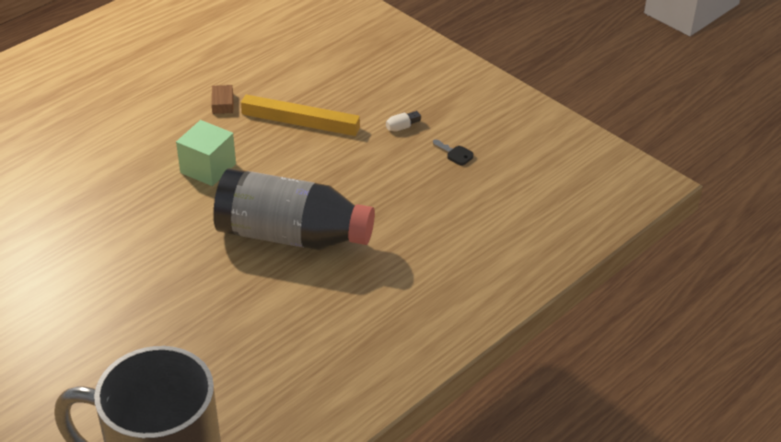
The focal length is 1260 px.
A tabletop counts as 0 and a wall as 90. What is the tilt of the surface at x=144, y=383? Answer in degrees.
90 deg
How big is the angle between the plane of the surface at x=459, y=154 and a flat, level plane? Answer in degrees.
1 deg
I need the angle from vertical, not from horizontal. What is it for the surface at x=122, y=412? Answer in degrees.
0 deg
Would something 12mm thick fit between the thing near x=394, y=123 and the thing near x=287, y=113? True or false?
true
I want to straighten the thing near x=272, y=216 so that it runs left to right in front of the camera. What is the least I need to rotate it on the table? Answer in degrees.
14 deg
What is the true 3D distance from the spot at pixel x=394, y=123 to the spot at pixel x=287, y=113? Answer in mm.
95mm
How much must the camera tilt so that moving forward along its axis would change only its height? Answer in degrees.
47 deg
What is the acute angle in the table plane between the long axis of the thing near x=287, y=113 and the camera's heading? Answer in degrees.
75 deg
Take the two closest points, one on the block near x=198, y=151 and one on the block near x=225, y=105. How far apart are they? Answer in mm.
51mm
